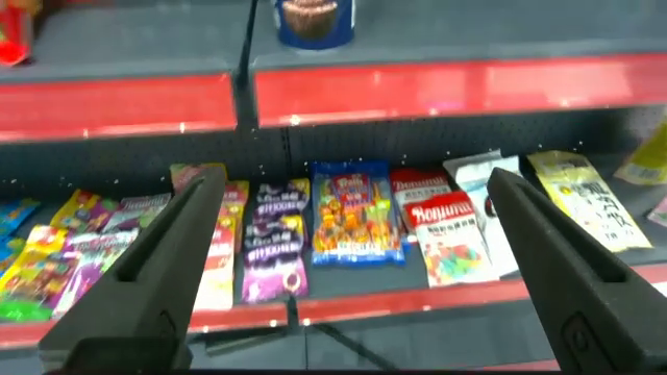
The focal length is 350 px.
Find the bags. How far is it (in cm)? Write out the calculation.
Pixel: (354, 224)
Edge pixels: (313, 213), (397, 213)
Apparent size = 397 - 313 = 84 px
True size: about 15.6 cm
Depth = focal length * true size / apparent size = 350 * 15.6 / 84 = 65.0 cm
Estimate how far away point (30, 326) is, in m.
0.566
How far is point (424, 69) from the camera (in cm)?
26.2
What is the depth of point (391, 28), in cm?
29.8
